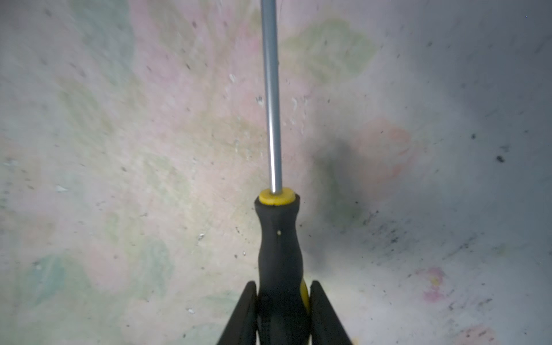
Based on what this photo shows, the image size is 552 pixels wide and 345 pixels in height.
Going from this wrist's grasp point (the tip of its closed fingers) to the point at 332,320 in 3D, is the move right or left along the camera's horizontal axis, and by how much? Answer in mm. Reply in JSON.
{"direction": "right", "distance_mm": 20}

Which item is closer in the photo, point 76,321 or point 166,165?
point 166,165

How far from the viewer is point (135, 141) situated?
0.111 meters

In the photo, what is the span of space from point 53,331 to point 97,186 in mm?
122

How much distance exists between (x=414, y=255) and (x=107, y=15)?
21.6 centimetres

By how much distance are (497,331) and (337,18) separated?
0.225 m

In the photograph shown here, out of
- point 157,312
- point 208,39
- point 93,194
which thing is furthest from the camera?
point 157,312

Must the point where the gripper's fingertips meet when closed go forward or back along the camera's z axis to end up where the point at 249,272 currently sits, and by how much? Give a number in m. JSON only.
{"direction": "forward", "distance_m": 0.036}

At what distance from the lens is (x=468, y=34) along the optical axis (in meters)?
0.098

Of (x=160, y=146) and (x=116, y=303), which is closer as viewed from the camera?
(x=160, y=146)

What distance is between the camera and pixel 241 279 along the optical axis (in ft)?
0.433

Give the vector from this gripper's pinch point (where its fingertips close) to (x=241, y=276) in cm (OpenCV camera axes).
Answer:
(-2.4, 1.2, 3.7)

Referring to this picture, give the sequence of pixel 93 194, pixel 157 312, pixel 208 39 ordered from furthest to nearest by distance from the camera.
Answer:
pixel 157 312 > pixel 93 194 > pixel 208 39

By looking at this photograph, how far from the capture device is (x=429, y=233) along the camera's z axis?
12.3 centimetres

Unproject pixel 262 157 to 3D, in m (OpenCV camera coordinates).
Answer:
(-0.009, -0.011, 0.113)

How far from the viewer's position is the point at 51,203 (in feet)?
0.398

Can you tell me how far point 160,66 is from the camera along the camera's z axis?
102mm

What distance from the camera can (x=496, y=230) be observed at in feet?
0.400

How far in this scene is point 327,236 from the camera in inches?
4.89

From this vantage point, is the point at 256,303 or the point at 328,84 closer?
the point at 256,303

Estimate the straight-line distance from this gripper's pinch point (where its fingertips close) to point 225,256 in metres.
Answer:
0.048

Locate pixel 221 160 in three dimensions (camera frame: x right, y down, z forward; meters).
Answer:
(-0.033, -0.009, 0.113)

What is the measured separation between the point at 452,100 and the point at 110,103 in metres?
0.187

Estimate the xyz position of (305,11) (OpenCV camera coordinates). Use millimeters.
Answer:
(13, -77, 96)

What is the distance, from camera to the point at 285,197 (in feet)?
0.250

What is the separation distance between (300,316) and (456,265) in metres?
0.122

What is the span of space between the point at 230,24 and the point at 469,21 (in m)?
0.119
